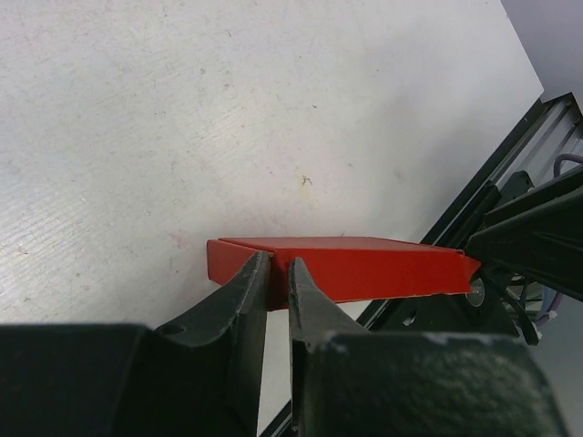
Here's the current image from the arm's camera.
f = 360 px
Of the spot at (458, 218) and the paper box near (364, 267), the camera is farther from the spot at (458, 218).
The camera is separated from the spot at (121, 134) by 8.0 inches.
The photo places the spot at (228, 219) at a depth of 9.0 inches.
